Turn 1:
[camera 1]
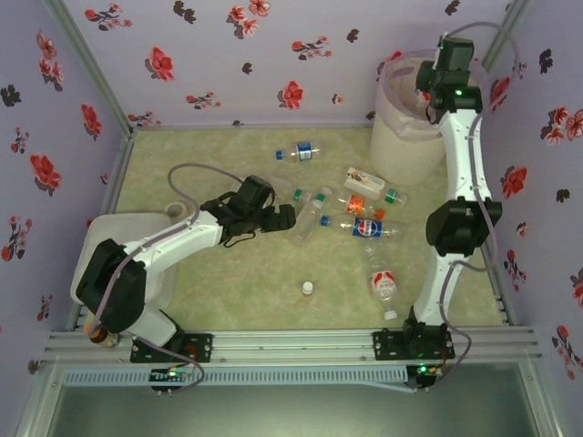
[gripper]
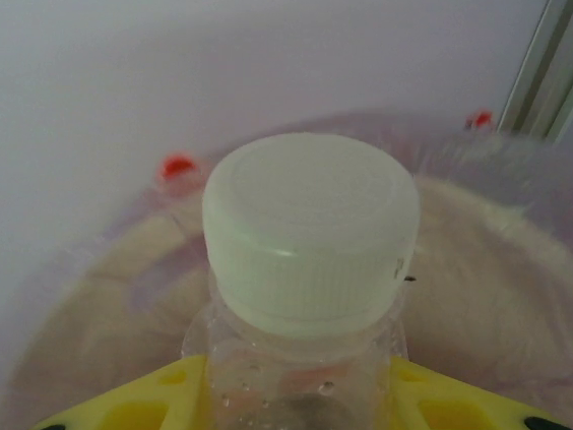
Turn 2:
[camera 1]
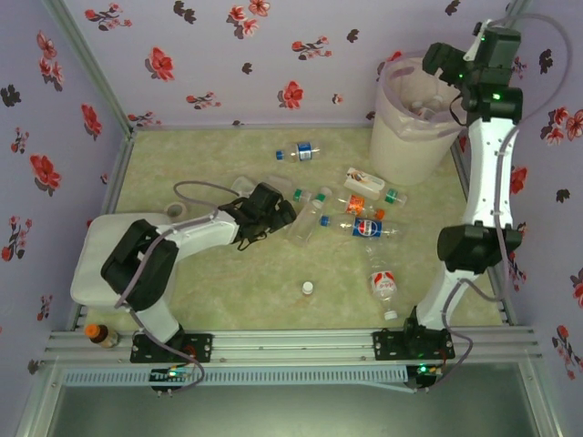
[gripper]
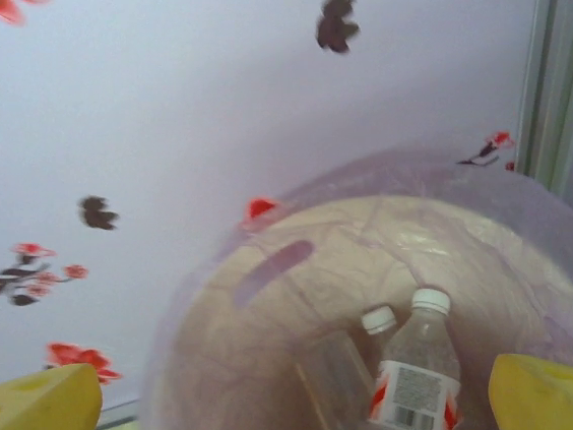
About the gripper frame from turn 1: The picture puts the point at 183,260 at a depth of 23.5cm.
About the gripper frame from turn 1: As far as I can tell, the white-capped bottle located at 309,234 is 6.4cm from the camera.
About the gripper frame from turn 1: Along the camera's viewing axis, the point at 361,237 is 6.4cm out.
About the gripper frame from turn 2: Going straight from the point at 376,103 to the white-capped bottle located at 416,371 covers 22.2cm.
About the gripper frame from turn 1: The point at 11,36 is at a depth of 20.3cm.
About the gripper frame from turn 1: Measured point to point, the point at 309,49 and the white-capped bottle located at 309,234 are 21.1cm apart.
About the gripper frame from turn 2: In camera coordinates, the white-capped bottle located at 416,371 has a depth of 30.3cm.
